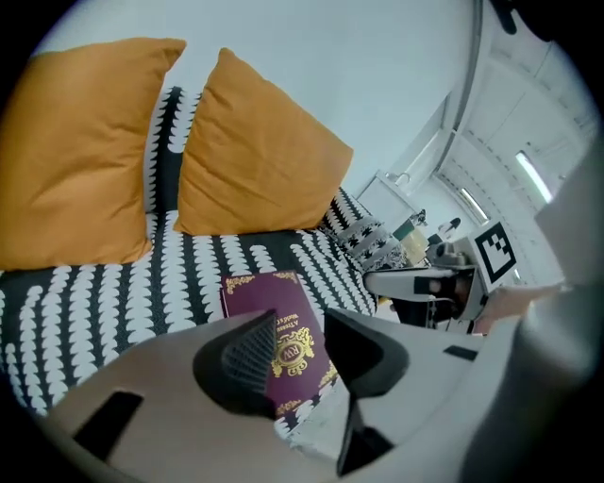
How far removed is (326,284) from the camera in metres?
0.406

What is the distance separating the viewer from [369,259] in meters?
0.517

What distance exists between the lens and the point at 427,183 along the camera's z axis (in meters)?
3.704

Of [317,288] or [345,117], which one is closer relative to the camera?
[317,288]

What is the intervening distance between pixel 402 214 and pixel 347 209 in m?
0.865

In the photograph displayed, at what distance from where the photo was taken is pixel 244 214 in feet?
1.070

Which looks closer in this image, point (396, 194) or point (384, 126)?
point (384, 126)

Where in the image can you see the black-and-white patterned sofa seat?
[85, 292]

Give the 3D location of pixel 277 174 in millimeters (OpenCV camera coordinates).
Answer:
(-50, -152, 305)

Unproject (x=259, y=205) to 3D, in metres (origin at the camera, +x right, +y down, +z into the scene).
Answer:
(-0.099, -0.087, 0.330)

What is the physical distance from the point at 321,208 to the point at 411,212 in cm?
101.4

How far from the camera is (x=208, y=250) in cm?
28.5

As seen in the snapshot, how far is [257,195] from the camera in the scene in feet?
1.016

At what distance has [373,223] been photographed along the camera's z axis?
51.8 centimetres

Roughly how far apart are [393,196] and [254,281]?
132.0cm

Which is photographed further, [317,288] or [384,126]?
[384,126]

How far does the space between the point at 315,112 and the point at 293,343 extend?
70.8 cm

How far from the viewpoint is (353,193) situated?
3.950 ft
